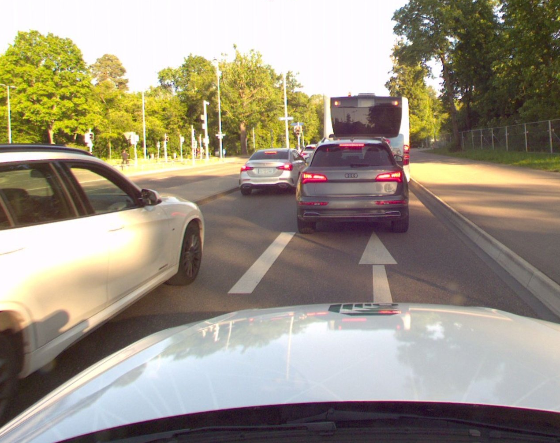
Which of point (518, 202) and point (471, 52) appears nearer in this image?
point (518, 202)

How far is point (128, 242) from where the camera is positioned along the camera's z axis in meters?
3.81

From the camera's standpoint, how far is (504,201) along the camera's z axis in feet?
27.7

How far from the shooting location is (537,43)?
23691 mm

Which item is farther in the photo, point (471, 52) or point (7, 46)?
point (7, 46)

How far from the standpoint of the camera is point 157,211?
4417 mm

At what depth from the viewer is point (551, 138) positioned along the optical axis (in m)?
20.4

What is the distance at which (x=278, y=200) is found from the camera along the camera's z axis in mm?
11987

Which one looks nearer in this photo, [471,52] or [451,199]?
[451,199]

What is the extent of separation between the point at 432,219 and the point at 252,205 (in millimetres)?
4769

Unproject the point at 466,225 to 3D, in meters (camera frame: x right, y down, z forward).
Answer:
(3.15, 0.10, 6.92)

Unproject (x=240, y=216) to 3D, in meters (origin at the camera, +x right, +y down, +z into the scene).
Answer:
(-0.78, -0.14, 9.56)

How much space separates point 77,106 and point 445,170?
7154 cm

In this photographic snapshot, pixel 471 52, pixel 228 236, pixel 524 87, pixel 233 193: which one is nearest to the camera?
pixel 228 236

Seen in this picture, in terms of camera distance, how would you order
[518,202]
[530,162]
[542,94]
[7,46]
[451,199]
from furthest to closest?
[7,46]
[542,94]
[530,162]
[451,199]
[518,202]

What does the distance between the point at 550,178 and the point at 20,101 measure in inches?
3021

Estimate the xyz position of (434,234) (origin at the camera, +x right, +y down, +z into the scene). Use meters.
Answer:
(2.55, 0.23, 6.85)

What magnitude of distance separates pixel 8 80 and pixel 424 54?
6929cm

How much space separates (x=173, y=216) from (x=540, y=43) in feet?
92.3

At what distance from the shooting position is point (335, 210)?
261 inches

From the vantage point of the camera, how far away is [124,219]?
149 inches

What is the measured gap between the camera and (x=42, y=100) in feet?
231

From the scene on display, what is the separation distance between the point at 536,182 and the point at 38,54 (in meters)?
78.3
